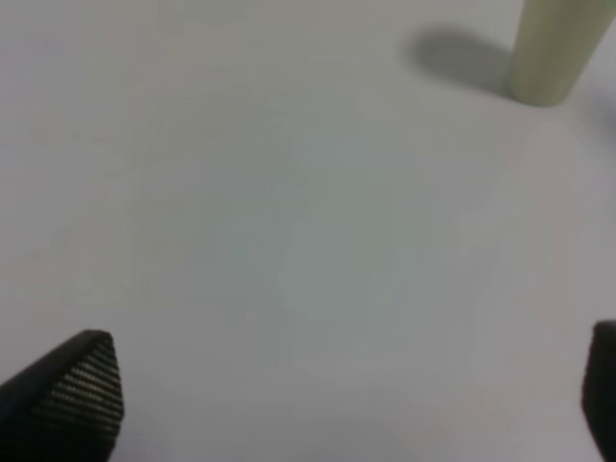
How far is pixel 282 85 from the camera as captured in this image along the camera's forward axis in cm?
43.3

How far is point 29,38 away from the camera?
0.46 metres

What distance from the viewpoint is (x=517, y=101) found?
0.43m

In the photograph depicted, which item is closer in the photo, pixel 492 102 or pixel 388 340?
pixel 388 340

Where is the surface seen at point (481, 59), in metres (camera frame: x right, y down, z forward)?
(0.131, -0.137, 0.459)

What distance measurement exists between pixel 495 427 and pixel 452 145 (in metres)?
0.19

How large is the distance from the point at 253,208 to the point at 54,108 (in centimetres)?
17.0

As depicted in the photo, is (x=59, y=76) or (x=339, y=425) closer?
(x=339, y=425)

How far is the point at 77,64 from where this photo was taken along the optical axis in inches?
17.39

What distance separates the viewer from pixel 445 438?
27.0cm

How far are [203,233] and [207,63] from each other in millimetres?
169

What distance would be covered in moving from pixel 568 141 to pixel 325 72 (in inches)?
7.10

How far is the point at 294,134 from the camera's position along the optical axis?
399 millimetres

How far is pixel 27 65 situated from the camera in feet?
1.44

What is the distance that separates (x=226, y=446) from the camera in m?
0.27

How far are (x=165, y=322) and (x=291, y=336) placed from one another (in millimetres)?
66

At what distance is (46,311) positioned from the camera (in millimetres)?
306

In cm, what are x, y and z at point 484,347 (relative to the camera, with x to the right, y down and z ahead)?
(8.7, 5.8, 30.0)

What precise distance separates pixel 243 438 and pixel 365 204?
0.16 m

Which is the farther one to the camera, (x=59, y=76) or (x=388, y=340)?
(x=59, y=76)

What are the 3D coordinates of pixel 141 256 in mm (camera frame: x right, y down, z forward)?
(-97, 12, 330)
